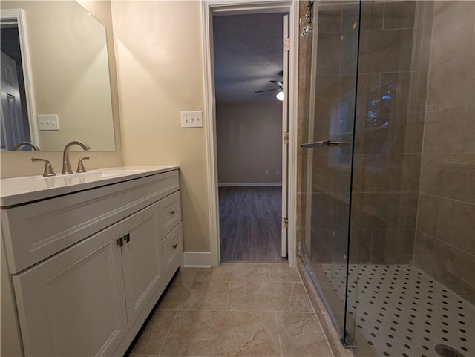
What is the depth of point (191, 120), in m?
1.669
